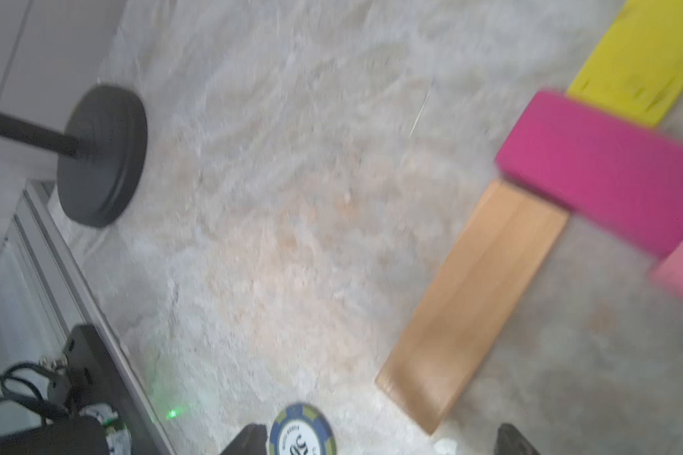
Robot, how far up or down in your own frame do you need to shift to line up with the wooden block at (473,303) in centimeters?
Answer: up 1.4cm
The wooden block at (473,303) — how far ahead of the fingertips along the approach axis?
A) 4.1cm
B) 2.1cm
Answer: A)
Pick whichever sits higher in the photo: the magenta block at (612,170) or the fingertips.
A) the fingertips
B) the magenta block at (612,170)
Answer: B)
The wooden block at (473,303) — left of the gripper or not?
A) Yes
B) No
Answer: B)
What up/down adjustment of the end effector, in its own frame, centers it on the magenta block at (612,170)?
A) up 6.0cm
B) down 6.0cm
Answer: A)
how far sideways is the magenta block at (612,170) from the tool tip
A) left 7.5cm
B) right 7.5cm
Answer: B)
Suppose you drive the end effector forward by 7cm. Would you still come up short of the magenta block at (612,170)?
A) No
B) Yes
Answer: A)
